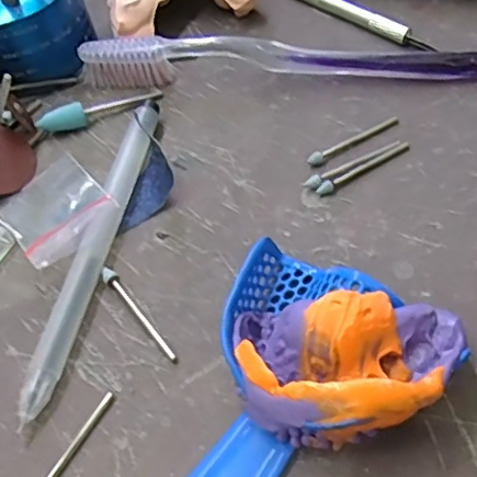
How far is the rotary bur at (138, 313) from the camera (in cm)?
19.6
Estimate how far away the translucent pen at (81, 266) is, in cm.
21.2
